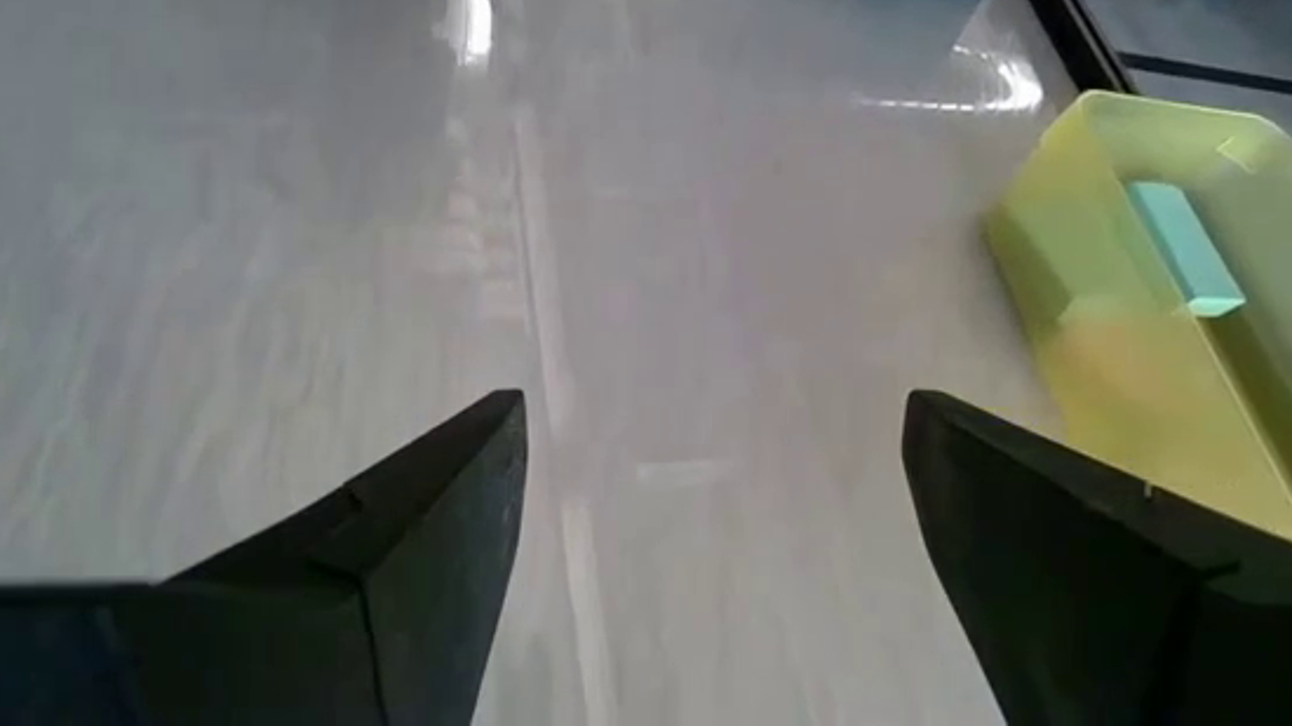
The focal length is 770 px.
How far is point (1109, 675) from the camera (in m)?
0.066
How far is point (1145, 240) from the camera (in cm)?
26.4
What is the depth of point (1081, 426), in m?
0.290
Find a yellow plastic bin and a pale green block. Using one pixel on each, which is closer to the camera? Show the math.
Yellow plastic bin: pixel (1229, 405), depth ≈ 23.5 cm
Pale green block: pixel (1196, 266), depth ≈ 31.1 cm
Depths: 23.5 < 31.1
Answer: yellow plastic bin
